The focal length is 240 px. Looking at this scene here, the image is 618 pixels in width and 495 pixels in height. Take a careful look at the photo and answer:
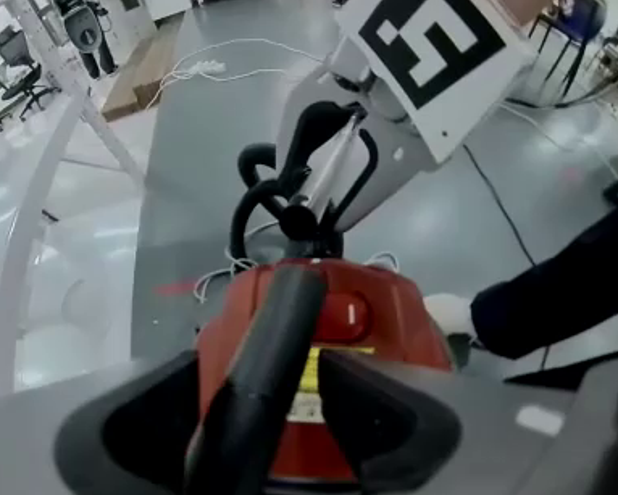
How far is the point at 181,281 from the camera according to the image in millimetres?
587

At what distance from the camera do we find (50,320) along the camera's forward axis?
57.3 centimetres

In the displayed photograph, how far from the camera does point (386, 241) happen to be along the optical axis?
26.74 inches

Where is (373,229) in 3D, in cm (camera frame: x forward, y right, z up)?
(69.2, 18.2, 4.9)

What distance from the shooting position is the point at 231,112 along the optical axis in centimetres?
88.5

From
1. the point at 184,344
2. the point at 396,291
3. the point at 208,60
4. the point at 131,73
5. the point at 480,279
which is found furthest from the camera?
the point at 131,73

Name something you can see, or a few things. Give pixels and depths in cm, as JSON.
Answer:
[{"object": "red canister vacuum cleaner", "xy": [376, 320], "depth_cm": 16.8}]

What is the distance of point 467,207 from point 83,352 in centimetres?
133.7

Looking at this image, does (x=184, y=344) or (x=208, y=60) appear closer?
(x=184, y=344)

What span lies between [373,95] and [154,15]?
11.505ft

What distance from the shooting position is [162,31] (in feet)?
5.811

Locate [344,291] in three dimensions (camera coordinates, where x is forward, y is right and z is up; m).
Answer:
(0.172, 0.025, -0.030)

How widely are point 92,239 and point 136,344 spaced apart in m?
0.534

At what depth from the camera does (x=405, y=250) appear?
0.673 metres

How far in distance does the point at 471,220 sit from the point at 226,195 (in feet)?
2.531

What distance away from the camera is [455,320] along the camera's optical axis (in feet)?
1.838

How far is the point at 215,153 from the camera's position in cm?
78.1

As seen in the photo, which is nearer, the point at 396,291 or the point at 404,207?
the point at 396,291
